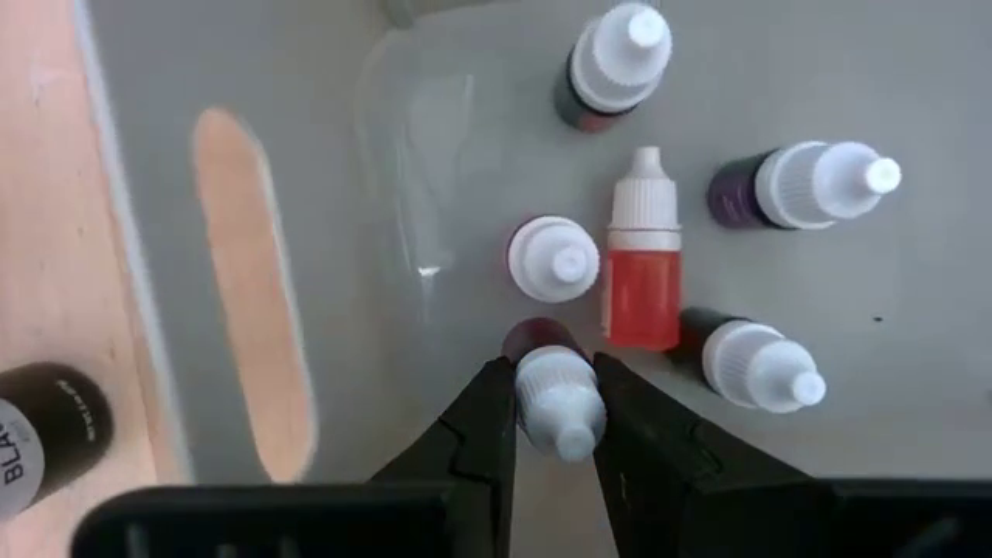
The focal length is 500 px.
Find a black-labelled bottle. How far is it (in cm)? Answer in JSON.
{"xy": [37, 437], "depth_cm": 11.6}
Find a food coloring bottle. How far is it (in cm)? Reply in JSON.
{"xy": [554, 386], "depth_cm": 8.9}
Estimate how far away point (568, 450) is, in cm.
8.3
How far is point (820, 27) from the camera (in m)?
0.130
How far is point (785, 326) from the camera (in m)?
0.137
